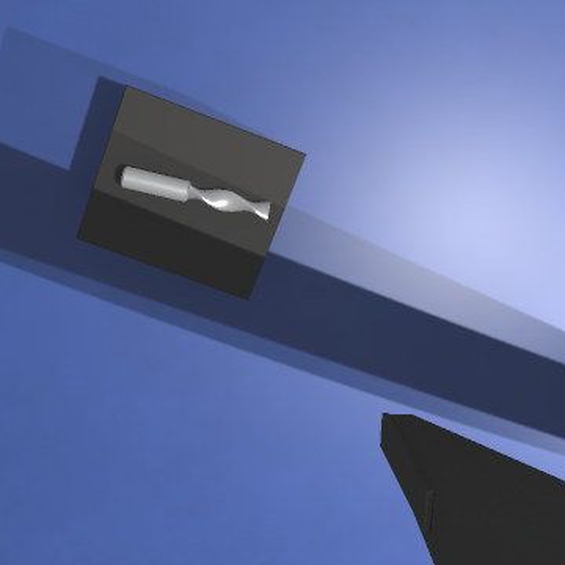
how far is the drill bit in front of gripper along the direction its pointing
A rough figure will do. ~11 in
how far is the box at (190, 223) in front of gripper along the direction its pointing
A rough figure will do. ~11 in
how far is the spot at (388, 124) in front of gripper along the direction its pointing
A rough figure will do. ~13 in
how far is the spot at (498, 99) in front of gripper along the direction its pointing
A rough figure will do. ~13 in
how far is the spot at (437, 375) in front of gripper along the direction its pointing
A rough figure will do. ~13 in
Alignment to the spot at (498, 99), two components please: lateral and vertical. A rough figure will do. Right 8 in and up 3 in
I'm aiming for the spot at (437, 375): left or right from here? Right
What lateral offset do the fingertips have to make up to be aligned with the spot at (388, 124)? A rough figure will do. Right 5 in
